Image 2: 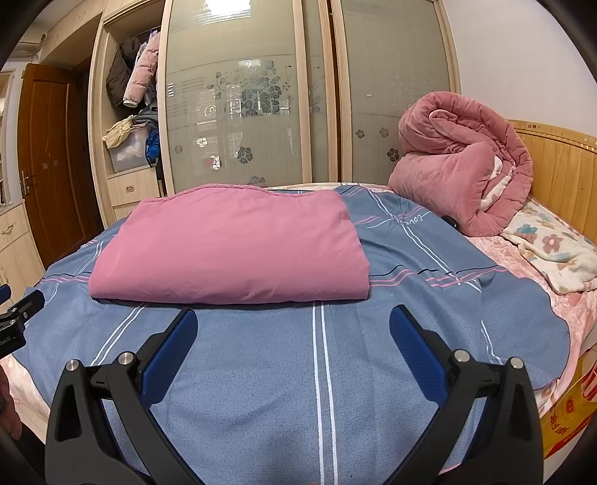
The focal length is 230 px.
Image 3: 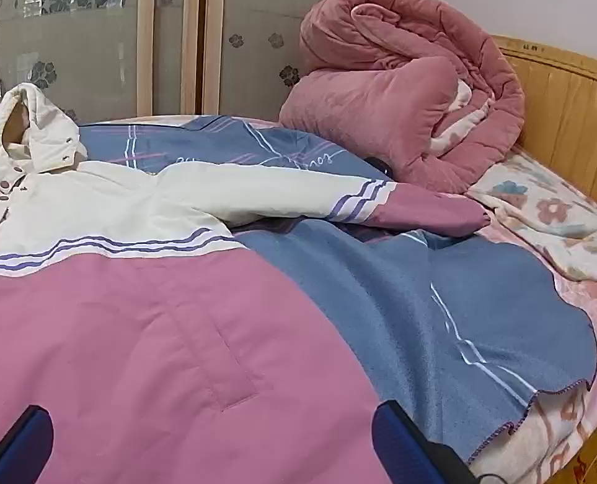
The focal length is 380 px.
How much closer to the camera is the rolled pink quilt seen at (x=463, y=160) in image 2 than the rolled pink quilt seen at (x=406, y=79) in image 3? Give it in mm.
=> 195
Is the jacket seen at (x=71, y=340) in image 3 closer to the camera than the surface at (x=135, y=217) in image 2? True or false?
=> True.
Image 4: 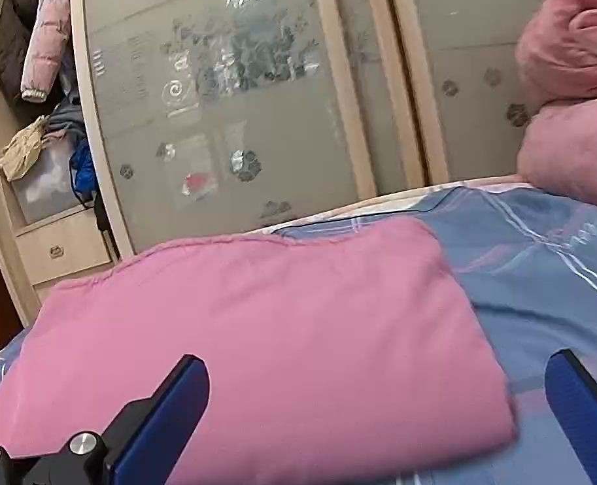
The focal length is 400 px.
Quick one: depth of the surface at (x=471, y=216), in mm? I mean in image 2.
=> 552
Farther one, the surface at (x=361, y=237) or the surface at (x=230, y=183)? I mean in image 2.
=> surface at (x=230, y=183)
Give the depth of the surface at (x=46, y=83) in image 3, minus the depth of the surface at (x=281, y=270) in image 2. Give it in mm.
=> 572
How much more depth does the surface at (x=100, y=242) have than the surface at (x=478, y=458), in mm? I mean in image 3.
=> 77
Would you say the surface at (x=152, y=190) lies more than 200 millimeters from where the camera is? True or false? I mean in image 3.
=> True.
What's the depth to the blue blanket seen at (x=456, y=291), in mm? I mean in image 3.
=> 375
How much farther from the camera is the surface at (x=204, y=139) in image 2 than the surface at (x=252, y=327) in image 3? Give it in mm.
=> 828
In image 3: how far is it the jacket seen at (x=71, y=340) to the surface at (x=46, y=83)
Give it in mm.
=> 1119
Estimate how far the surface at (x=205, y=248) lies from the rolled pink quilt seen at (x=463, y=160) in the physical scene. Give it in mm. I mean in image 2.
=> 810
